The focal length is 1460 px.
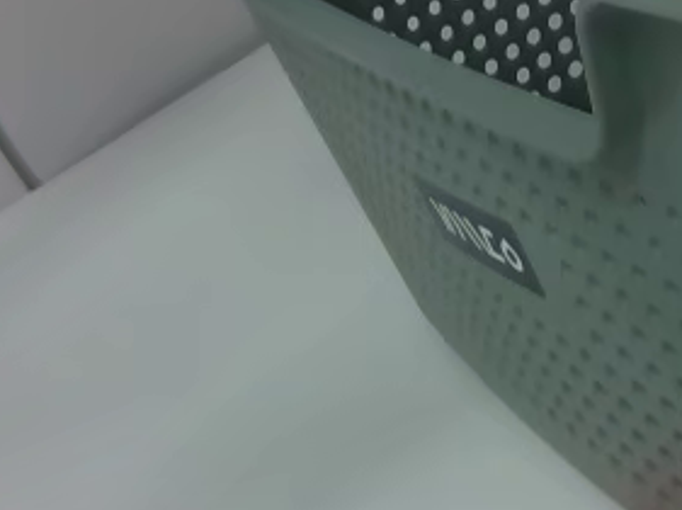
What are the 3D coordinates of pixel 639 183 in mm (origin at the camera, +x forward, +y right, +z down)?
(255, 52, -13)

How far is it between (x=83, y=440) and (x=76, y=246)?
15.8cm

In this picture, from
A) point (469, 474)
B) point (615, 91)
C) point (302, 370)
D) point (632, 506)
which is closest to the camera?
point (615, 91)

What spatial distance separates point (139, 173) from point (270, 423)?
0.250 metres

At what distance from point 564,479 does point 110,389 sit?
22.2 centimetres

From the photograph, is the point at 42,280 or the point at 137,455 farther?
the point at 42,280

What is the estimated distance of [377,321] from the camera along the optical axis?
21.17 inches

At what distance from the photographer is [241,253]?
0.625 metres

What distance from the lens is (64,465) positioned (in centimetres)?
55.7

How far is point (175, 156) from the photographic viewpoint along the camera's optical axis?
73.3 cm

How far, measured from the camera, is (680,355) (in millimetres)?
286

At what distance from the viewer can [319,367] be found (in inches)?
20.95

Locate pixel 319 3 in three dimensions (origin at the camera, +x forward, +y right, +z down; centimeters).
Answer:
(36.8, -0.5, -6.1)

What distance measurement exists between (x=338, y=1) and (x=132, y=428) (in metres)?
0.178

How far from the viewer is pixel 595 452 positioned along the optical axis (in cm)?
37.6

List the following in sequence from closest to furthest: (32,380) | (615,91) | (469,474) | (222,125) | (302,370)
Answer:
(615,91)
(469,474)
(302,370)
(32,380)
(222,125)

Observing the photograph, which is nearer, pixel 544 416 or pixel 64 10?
pixel 544 416

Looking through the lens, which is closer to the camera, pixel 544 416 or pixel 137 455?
pixel 544 416

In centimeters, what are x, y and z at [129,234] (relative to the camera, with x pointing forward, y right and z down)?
(68.6, -9.6, -0.9)

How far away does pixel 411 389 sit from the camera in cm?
49.6

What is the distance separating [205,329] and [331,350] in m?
0.072

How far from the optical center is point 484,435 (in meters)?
0.459

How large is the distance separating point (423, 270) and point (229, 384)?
0.133 metres
